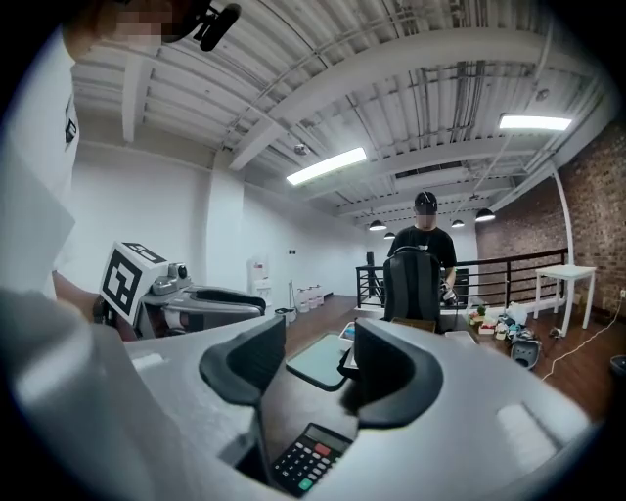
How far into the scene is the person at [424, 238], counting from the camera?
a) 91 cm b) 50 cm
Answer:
a) 91 cm
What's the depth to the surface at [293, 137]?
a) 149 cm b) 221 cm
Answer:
a) 149 cm
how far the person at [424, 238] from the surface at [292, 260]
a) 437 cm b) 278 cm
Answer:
b) 278 cm
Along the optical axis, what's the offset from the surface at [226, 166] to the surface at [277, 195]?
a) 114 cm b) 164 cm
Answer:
a) 114 cm
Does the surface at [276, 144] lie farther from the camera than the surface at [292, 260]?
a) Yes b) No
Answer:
b) No
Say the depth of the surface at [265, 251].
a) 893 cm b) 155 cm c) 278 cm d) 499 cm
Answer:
c) 278 cm
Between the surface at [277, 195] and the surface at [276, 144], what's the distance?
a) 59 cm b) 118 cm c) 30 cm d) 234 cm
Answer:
b) 118 cm
